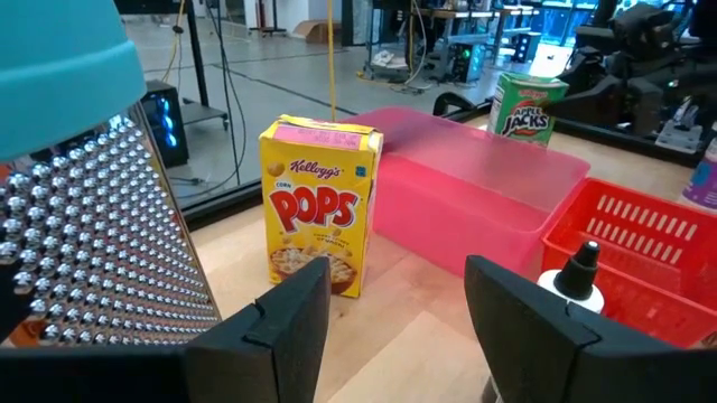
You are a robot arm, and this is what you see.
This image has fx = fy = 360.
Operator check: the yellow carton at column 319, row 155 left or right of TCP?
left
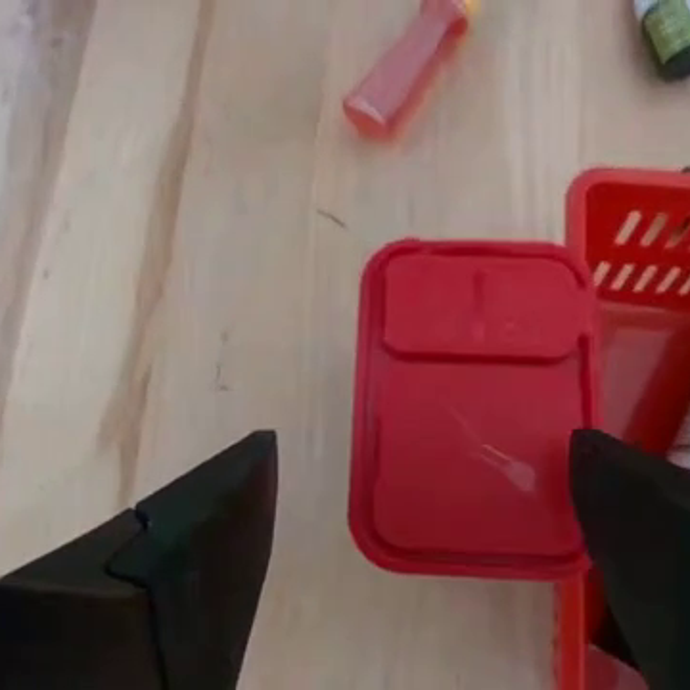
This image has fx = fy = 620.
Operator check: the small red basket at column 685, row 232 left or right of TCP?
right
